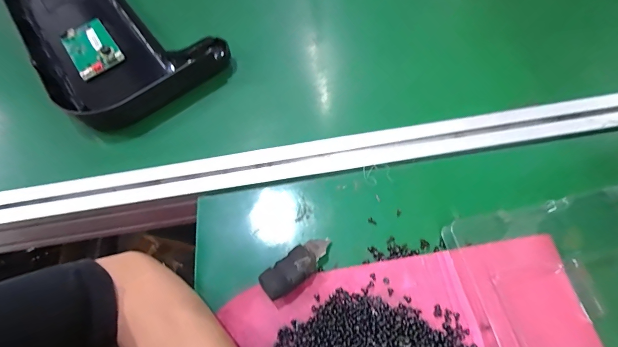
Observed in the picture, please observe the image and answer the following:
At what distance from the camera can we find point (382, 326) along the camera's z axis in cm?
27.8

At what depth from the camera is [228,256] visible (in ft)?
1.11

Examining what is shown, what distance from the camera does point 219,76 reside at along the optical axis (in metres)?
0.45

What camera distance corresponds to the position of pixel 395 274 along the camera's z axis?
304 mm

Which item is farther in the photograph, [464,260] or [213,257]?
[213,257]

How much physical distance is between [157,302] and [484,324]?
266 mm

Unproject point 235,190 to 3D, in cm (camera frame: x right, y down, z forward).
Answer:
(-7.9, 1.8, 37.0)

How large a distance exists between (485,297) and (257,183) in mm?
238

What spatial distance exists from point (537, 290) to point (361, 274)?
0.14 meters

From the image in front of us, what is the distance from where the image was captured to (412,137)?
0.38m

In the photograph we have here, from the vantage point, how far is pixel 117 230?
437 millimetres

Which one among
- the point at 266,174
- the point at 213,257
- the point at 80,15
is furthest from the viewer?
the point at 80,15

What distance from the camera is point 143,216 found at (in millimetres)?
407

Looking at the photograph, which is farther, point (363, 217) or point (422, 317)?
point (363, 217)

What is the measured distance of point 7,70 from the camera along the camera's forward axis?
0.88 meters

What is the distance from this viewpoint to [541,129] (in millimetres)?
363

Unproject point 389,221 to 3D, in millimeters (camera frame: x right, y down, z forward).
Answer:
(78, 47, 336)

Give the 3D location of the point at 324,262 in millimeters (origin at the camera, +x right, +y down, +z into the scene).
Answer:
(15, 83, 319)

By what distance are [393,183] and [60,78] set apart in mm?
460

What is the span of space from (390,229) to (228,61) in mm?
290

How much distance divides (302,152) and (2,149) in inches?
42.42

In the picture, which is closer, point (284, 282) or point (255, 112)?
point (284, 282)

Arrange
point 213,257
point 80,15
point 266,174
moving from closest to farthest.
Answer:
point 213,257, point 266,174, point 80,15
